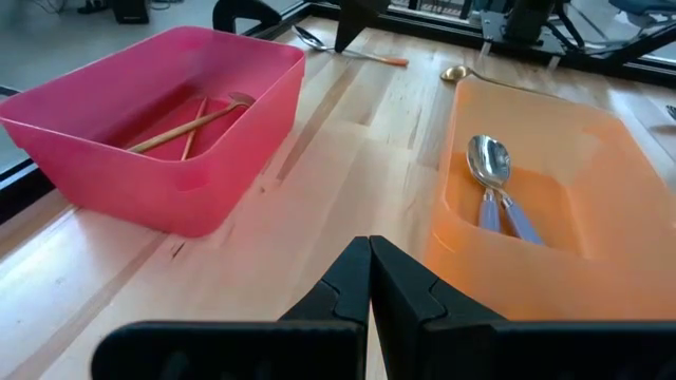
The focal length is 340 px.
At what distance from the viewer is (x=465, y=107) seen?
0.297 metres

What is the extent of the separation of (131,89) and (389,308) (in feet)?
0.946

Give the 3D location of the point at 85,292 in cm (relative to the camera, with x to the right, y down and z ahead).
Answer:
(-13.7, 5.3, 18.1)

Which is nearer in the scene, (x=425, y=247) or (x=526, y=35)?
(x=425, y=247)

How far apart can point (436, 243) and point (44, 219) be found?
240 millimetres

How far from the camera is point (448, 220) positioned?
163 millimetres

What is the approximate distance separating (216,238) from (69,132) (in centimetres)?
12.6

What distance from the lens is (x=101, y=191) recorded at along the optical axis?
20.1 cm

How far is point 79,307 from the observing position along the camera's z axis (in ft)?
0.575

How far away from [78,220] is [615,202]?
1.179 feet

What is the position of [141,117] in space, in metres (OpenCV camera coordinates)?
(-0.170, -0.064, 0.290)

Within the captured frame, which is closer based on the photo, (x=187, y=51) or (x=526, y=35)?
(x=187, y=51)

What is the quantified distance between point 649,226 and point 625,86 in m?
0.449

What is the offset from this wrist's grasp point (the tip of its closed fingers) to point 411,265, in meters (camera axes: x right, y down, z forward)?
(0.007, -0.002, -0.027)

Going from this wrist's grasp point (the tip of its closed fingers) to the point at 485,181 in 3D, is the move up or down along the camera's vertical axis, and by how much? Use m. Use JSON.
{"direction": "up", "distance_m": 0.029}

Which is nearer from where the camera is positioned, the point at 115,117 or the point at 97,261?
the point at 97,261

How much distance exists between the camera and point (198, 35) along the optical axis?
0.313 metres

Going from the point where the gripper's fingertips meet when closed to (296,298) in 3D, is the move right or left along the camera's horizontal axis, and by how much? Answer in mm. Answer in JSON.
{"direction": "left", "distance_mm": 35}

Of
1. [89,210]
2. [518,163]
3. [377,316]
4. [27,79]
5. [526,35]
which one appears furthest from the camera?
[27,79]

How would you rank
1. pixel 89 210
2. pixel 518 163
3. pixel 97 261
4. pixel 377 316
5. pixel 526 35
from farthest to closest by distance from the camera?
pixel 526 35, pixel 518 163, pixel 89 210, pixel 97 261, pixel 377 316

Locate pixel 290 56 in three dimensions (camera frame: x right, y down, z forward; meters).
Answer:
(-0.043, -0.120, 0.300)

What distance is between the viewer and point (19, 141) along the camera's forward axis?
0.187m

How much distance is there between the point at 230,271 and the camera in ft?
0.662

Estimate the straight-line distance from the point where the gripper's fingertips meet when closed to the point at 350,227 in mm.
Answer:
130

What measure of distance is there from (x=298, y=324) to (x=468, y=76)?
500 mm

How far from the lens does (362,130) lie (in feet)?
1.112

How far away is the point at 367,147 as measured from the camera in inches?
12.47
